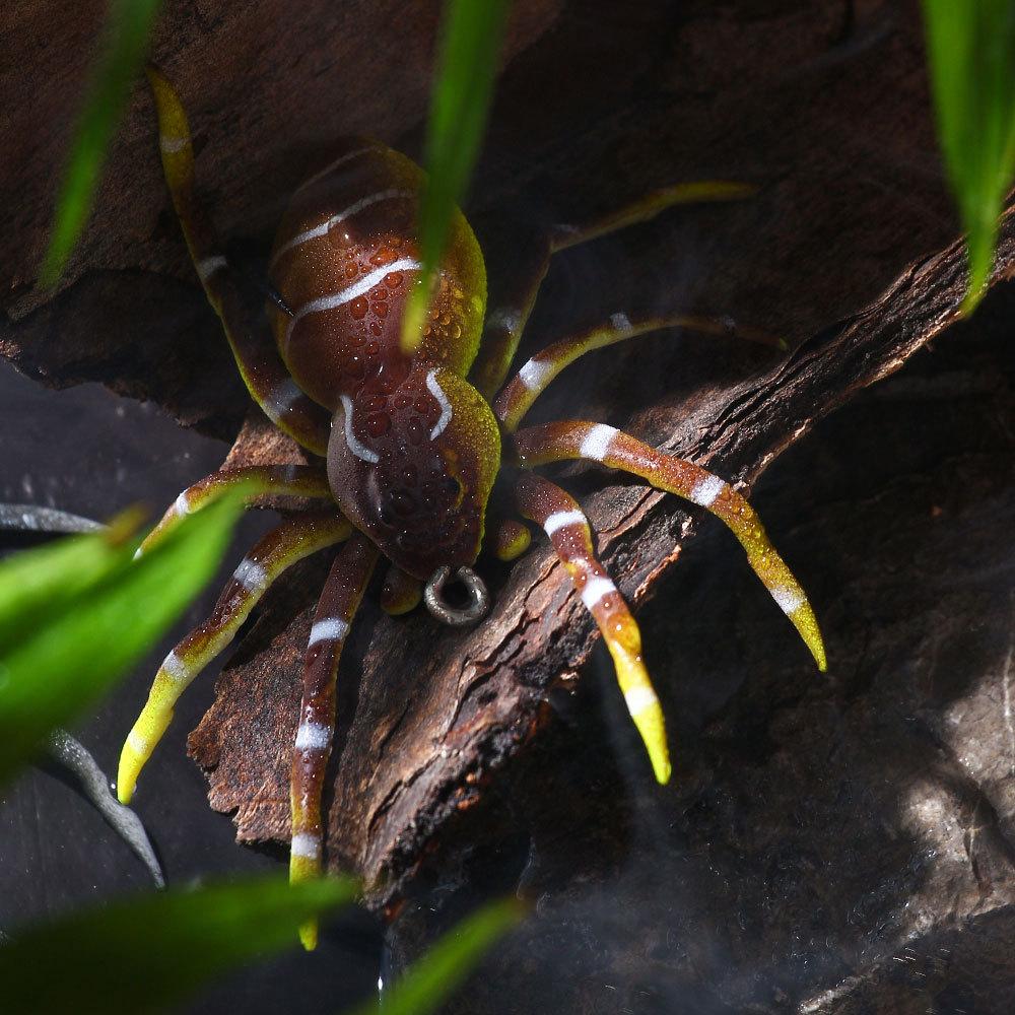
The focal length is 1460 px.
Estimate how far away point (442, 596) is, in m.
0.09
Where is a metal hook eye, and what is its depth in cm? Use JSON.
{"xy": [455, 611], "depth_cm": 9.0}
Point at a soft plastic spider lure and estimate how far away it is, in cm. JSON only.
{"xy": [410, 442], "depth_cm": 9.0}
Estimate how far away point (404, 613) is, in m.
0.09
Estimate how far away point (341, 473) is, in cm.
9.2
